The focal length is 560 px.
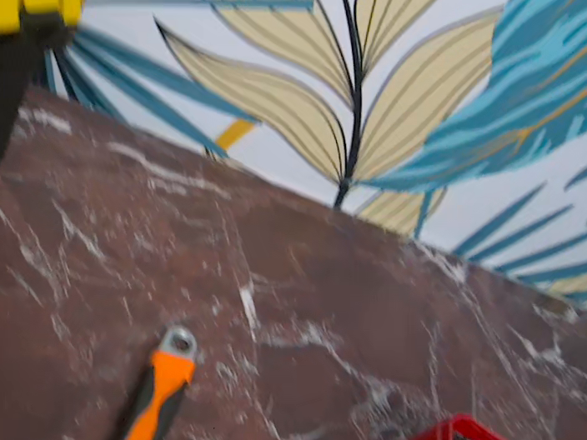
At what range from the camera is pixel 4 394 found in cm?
26.7

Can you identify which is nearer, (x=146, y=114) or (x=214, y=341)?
(x=214, y=341)

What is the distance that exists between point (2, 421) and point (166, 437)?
97mm

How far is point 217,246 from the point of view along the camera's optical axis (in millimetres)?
457

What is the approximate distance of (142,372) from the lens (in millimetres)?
334

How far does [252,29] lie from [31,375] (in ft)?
1.093

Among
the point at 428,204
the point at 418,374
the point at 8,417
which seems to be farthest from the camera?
the point at 428,204

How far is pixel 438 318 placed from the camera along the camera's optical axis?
0.585 meters

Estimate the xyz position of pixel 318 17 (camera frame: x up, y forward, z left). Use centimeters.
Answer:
(15.7, 51.0, -1.3)

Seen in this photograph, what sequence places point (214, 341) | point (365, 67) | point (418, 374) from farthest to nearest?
point (365, 67) → point (418, 374) → point (214, 341)

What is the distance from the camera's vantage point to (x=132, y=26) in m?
0.468

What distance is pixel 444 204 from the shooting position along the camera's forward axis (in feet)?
2.249

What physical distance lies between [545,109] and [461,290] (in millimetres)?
177

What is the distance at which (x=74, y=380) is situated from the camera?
30.0 cm

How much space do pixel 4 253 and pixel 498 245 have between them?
586 mm

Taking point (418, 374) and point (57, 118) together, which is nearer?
point (57, 118)

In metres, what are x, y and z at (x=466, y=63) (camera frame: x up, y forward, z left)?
(0.127, 0.576, -0.141)

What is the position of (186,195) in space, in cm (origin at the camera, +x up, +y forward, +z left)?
(2.0, 47.6, 9.3)

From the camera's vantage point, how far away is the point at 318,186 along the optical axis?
62.3 cm

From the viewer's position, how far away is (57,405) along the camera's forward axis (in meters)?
0.284

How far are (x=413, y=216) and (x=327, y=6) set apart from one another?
0.262m

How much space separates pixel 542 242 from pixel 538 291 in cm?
5.3

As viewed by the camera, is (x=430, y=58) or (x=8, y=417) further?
(x=430, y=58)
